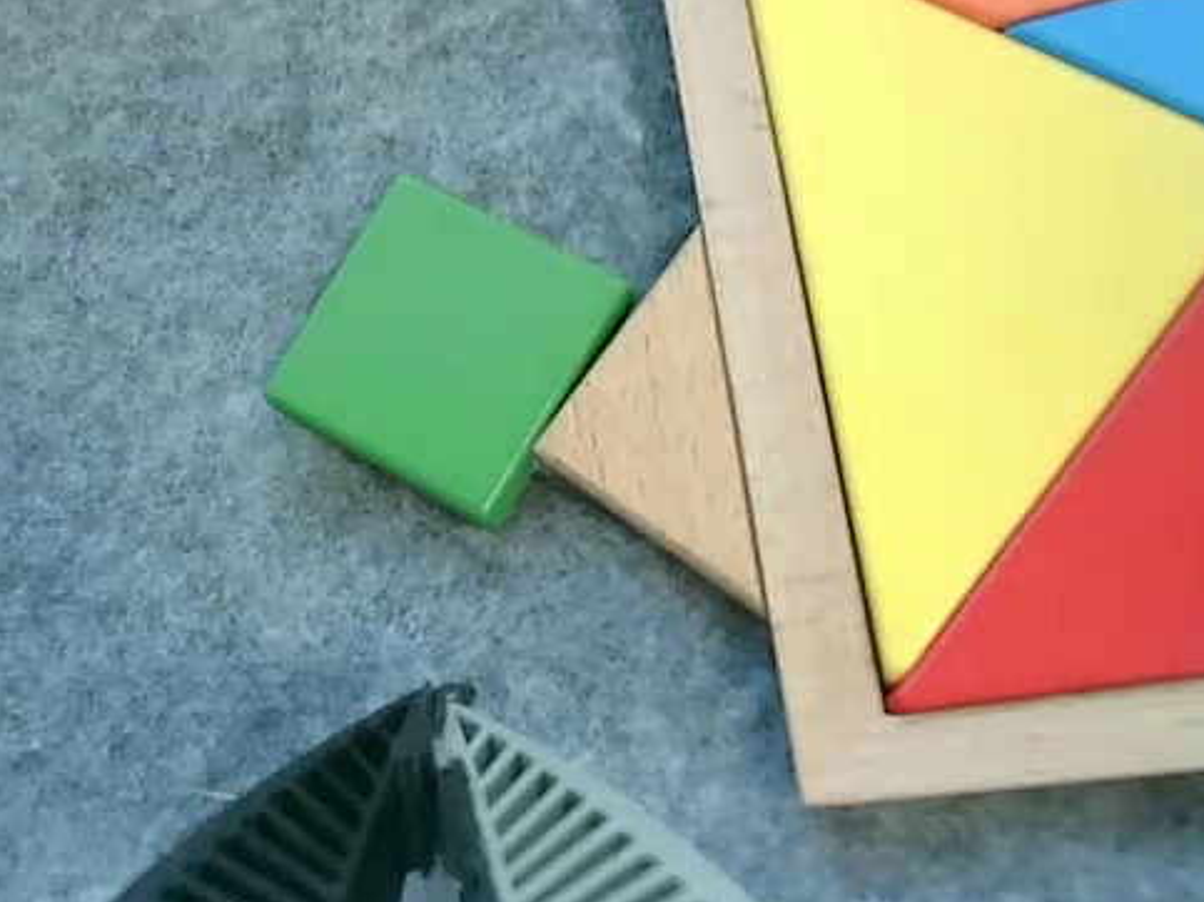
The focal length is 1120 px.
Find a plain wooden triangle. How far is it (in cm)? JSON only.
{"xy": [664, 429], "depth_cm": 13.8}
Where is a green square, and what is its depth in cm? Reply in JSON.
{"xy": [447, 350], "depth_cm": 14.5}
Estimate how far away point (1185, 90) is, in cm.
12.5
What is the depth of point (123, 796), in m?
0.157
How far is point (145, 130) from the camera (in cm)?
17.7
